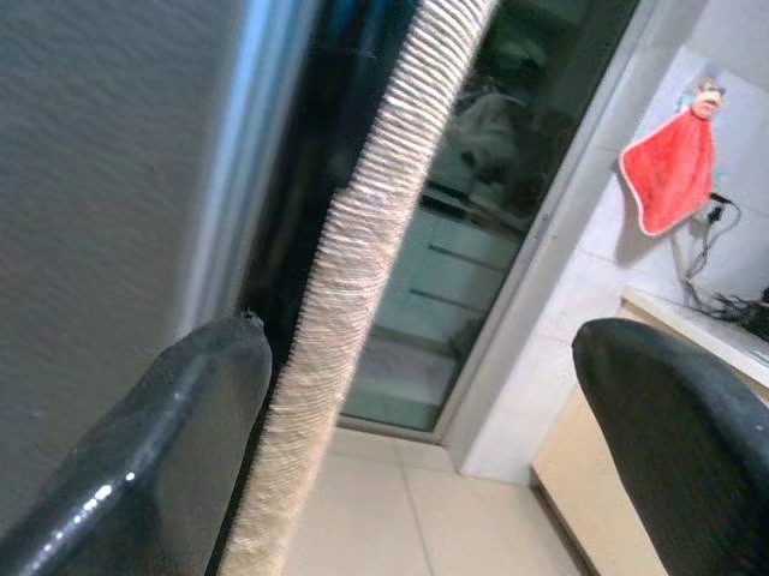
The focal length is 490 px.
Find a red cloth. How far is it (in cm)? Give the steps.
Position in the image: (666, 167)
Opposite edges: (649, 136), (697, 209)
Size in the image = sqrt((697 - 649)^2 + (209 - 136)^2) = 87 px
True size ≈ 19.8 cm
Distance from the camera = focal length * true size / size in the image = 490 * 19.8 / 87 = 111.5 cm
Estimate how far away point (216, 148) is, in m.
0.10
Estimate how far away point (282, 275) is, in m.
0.10
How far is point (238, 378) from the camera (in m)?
0.08
